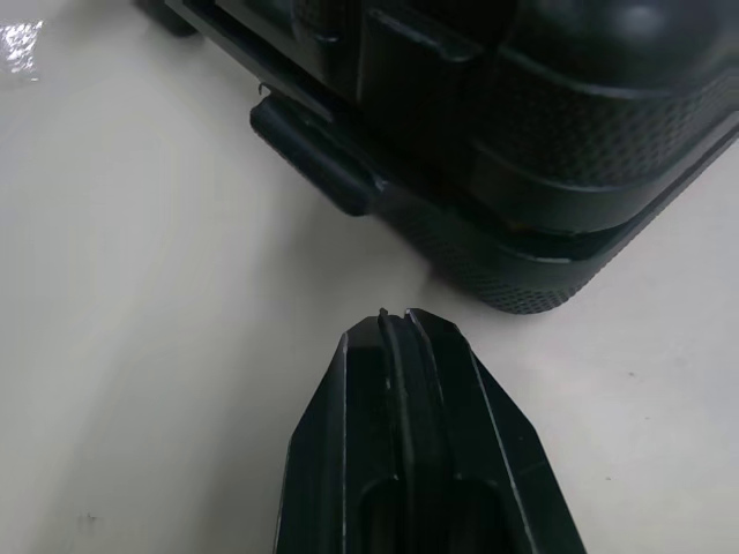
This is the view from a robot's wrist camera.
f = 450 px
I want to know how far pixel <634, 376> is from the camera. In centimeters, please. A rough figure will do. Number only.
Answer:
9
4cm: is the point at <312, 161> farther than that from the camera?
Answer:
yes
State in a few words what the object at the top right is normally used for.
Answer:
Storing and carrying items.
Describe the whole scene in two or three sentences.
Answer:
A black hard-plastic case with textured panels rests on a pale, slightly marked surface and extends out of the top right of the view. Dark, tapered gripper fingers reach up from the bottom edge toward it. A small shiny, clear-looking patch is visible at the upper left.
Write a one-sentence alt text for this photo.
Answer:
A dark robot gripper points toward a black textured plastic case on a pale surface.
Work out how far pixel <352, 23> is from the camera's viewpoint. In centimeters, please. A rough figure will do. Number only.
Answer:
7
